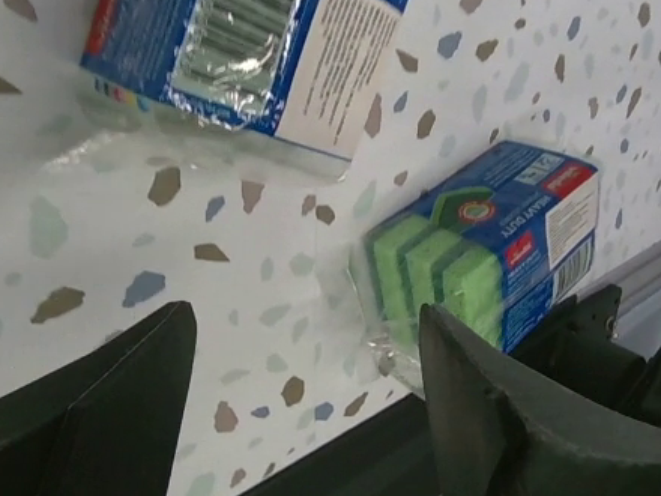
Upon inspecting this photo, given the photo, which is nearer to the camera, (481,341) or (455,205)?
(481,341)

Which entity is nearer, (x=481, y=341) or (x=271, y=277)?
(x=481, y=341)

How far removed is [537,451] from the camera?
0.066 metres

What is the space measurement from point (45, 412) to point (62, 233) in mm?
136

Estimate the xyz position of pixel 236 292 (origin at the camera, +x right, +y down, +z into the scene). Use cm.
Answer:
(-4.2, 2.0, 26.4)

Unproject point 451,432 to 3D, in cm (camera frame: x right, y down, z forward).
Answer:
(2.3, 3.5, 11.2)

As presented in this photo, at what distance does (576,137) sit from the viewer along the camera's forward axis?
412 mm

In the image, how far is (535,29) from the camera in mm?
336

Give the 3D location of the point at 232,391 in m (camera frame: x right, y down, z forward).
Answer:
(-0.047, 0.068, 0.284)

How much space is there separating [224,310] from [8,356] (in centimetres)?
8.7

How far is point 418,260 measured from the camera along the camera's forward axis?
284 millimetres

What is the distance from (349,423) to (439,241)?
13.3 centimetres

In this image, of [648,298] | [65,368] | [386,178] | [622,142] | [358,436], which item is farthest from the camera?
[648,298]

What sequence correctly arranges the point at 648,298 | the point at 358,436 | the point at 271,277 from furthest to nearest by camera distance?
the point at 648,298, the point at 358,436, the point at 271,277

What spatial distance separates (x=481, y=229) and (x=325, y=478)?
178mm

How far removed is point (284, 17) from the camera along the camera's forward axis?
0.155 m

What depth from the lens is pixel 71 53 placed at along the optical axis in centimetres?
18.4

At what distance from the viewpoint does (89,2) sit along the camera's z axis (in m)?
0.182

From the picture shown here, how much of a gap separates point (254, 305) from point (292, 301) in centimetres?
2.2

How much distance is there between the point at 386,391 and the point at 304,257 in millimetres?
130

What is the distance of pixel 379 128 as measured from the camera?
28.4 cm

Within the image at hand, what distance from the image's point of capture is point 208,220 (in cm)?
24.0

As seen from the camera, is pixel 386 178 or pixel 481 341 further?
pixel 386 178
